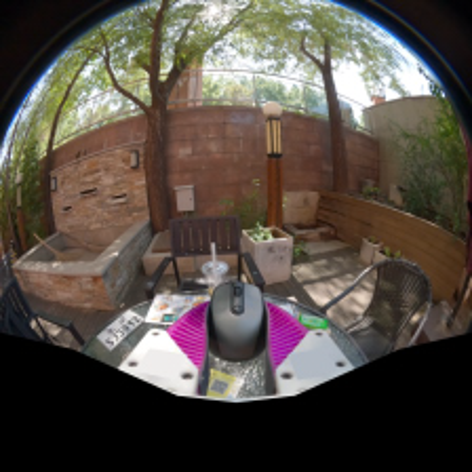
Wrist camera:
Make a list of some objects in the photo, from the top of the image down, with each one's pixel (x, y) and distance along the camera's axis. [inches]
- wooden lamp post: [272, 112], 72.8 in
- gray metal box: [184, 194], 121.6 in
- dark wooden armchair: [188, 237], 48.4 in
- white square planter: [367, 251], 82.6 in
- white square planter: [274, 256], 71.7 in
- clear plastic cup: [213, 274], 23.3 in
- green packet: [310, 321], 18.4 in
- white number sign: [123, 325], 17.8 in
- yellow QR code card: [222, 384], 12.1 in

